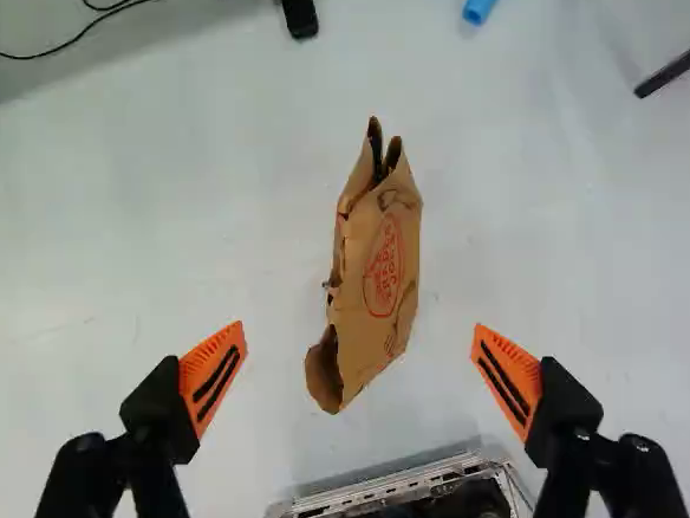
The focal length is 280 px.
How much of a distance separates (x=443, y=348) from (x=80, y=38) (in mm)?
1188

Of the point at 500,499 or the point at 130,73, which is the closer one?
the point at 500,499

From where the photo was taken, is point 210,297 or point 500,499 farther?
point 210,297

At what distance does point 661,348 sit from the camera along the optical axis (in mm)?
628

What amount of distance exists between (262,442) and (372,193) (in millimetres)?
682

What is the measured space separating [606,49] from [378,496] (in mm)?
1155

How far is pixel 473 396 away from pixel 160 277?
82.6 cm

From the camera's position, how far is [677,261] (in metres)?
0.63

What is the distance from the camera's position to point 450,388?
66.4 cm

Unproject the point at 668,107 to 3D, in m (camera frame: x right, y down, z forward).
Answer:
(0.781, -0.369, 0.631)

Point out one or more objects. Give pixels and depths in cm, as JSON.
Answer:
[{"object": "bag", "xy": [384, 265], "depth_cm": 48.5}]

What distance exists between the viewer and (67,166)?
0.74 m

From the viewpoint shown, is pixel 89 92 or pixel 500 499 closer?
pixel 500 499

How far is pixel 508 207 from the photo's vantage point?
2.152 ft

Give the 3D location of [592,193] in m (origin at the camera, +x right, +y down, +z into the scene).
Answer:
(0.590, -0.156, 0.642)

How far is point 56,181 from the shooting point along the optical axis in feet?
2.45

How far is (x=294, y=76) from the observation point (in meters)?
0.69

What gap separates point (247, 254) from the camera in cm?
70.6
